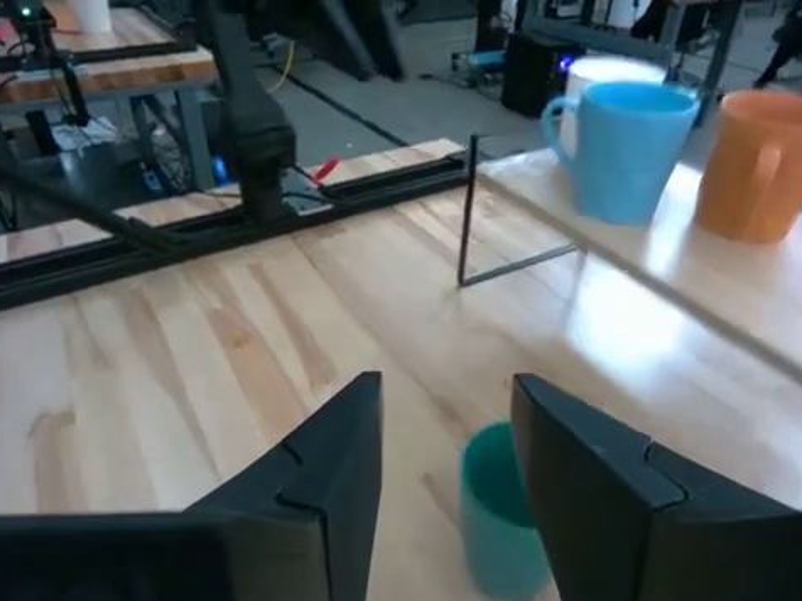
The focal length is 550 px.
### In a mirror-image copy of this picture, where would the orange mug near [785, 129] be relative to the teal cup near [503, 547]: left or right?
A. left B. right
A.

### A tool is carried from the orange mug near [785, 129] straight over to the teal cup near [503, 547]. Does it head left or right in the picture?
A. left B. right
A.

